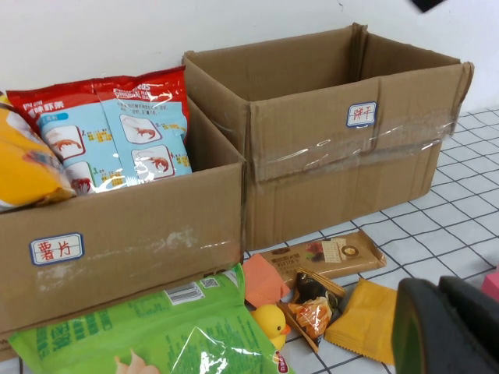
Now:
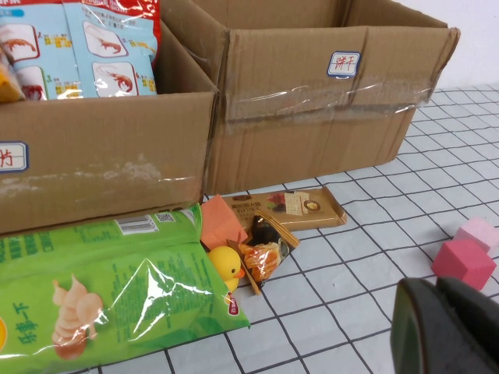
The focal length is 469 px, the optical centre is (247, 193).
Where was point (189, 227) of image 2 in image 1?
[233, 290]
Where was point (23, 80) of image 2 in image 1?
[72, 175]
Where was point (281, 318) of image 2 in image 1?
[331, 370]
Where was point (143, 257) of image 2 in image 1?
[193, 325]
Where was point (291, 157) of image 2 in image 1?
[323, 205]
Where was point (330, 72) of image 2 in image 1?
[349, 123]
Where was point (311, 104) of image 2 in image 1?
[335, 155]
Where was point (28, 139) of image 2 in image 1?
[82, 230]
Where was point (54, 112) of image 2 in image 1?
[102, 203]
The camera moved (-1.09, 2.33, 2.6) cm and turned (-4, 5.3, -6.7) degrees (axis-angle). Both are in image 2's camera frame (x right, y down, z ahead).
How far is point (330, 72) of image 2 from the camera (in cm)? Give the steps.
In image 1: (349, 123)
Lens distortion: small
Corrected for the turn = (349, 123) rotated by (4, -5.3, 6.7) degrees = (315, 100)
Disparity in y = 100 − 72 = 28 px
Pixels from centre = 100 − 193 = -93 px
Depth = (focal length × move down − pixels from centre × move ahead) / disparity = (469 × 2.33 − (-93) × 2.6) / 28 = (1092.77 − (-241.8)) / 28 = 1334.57 / 28 = 47.7 cm
